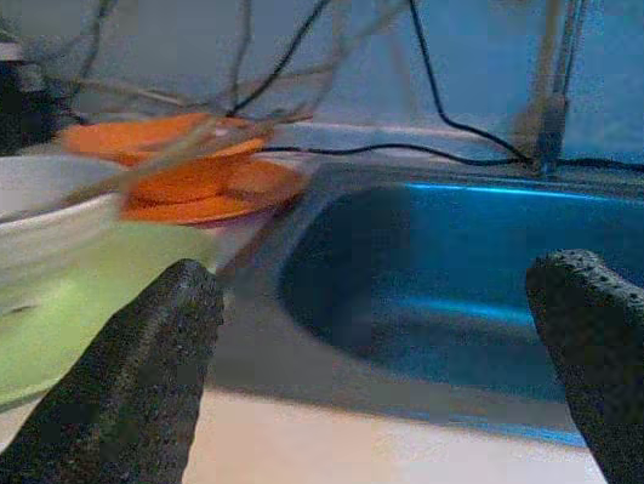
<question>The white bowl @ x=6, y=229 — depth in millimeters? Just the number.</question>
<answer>231</answer>
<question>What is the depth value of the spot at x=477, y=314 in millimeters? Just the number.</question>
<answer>565</answer>
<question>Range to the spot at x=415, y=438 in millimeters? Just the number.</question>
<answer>202</answer>
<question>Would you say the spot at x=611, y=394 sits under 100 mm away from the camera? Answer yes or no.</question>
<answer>Yes.</answer>
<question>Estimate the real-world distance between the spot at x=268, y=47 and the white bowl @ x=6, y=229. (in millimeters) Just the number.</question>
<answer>437</answer>
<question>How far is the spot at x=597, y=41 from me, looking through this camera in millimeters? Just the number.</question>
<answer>521</answer>
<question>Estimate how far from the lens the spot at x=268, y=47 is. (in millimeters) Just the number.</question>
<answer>595</answer>
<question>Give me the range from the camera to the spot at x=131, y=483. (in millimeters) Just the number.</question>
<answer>65</answer>
